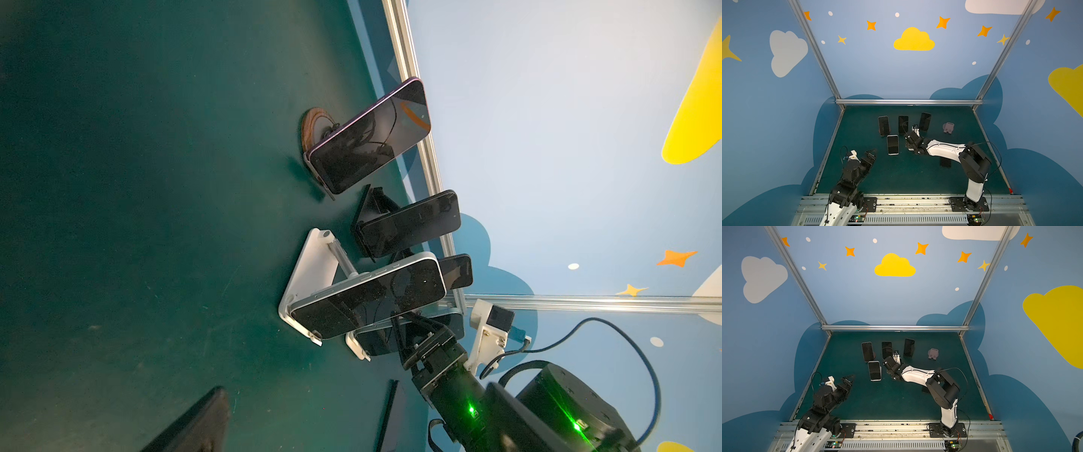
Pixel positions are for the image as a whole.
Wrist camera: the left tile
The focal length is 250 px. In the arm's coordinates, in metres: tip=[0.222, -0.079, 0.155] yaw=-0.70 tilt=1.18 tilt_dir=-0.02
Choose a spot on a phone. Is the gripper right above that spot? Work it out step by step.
Phone: pixel (370, 341)
Going straight down, the gripper lands at: (160, 344)
Gap right in the picture ~ 0.255 m
Gap up in the picture ~ -0.043 m
Picture right, in the arm's axes = (cos(yaw), sin(yaw)) = (cos(-0.70), sin(-0.70)) = (0.765, -0.644)
Picture up, in the arm's axes = (-sin(yaw), cos(yaw)) = (0.644, 0.765)
Move = gap right * picture right + gap up * picture up = 0.255 * (0.765, -0.644) + (-0.043) * (0.644, 0.765) = (0.167, -0.197) m
Goal = tip + move = (0.222, -0.079) + (0.167, -0.197) = (0.389, -0.276) m
Distance to move = sqrt(0.167**2 + (-0.197)**2) = 0.258 m
Lined up (within 0.02 m)? 0.258 >= 0.02, so no
